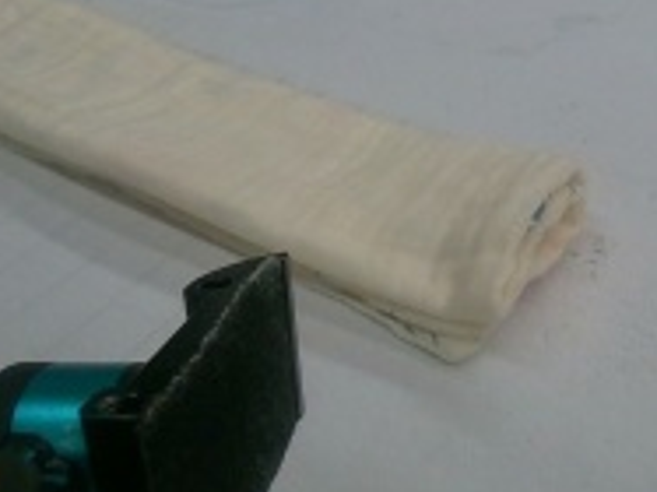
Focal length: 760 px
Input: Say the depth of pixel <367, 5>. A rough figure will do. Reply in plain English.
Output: The depth of pixel <367, 5> is 363mm.
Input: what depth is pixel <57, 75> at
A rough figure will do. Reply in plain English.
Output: Looking through the camera, pixel <57, 75> is about 299mm away.
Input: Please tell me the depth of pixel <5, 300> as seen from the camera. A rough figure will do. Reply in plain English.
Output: The distance between the lens and pixel <5, 300> is 239mm.
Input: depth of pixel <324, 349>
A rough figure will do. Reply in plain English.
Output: From the lens, pixel <324, 349> is about 208mm away.
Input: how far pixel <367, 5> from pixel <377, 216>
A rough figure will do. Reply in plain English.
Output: A string stretched from pixel <367, 5> to pixel <377, 216> would measure 181mm.
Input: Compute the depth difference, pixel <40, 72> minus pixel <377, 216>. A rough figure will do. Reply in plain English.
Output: The depth gap between pixel <377, 216> and the farther pixel <40, 72> is 89mm.
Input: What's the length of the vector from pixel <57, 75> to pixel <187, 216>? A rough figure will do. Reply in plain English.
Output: The distance separating pixel <57, 75> and pixel <187, 216> is roughly 95mm.
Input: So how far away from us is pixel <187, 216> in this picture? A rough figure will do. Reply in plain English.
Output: In camera coordinates, pixel <187, 216> has a depth of 241mm.
